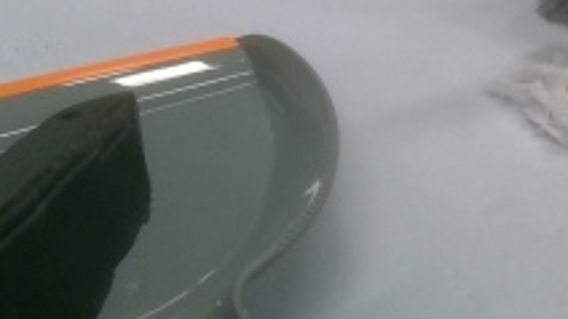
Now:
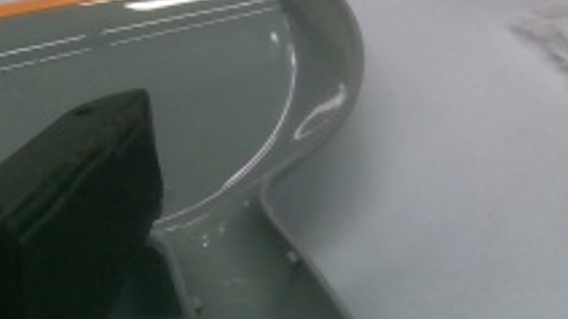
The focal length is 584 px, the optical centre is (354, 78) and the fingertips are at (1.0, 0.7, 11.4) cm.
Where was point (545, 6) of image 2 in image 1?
[517, 70]
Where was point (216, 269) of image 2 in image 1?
out of view
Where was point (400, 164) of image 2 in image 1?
[379, 245]
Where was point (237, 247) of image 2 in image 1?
out of view
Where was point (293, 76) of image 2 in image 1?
[271, 154]
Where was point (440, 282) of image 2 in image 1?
out of view
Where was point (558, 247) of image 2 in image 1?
out of view
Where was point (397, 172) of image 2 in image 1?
[377, 254]
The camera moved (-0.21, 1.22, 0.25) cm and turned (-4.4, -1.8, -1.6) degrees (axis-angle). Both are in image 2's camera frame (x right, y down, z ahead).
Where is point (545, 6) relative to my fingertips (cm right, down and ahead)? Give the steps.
Match in image 1: (517, 70)
Lens distortion: small
Corrected for the turn = (517, 70) rotated by (4.4, 1.8, 1.6) degrees = (538, 30)
Parallax in y = 30 - 6 = 24 px
Pixels from centre = 30 - 78 = -48 px
Depth = (focal length * move down - pixels from centre * move ahead) / parallax = (584 * 1.22 - (-48) * 0.25) / 24 = (712.48 - (-12)) / 24 = 724.48 / 24 = 30.2 cm
Right of the camera = (x - centre x) * depth / focal length = (545 - 354) * 30.2 / 584 = 9.9 cm
Down from the camera = (y - centre y) * depth / focal length = (6 - 78) * 30.2 / 584 = -3.7 cm
Offset = (right, down, depth) - fingertips = (9.9, -3.7, 30.2) - (1.0, 0.7, 11.4) = (8.9, -4.4, 18.8) cm
If I closed now, would that point be between the fingertips? no
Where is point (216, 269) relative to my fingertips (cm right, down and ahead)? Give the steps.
Match in image 1: out of view, so can't triangulate
Depth by eye ≈ 15.4 cm
Right of the camera = (x - centre x) * depth / focal length = (216 - 354) * 15.4 / 584 = -3.6 cm
Down from the camera = (y - centre y) * depth / focal length = (269 - 78) * 15.4 / 584 = 5.0 cm
Offset = (right, down, depth) - fingertips = (-3.6, 5.0, 15.4) - (1.0, 0.7, 11.4) = (-4.6, 4.3, 4.0) cm
If I closed now, would that point be between the fingertips? no
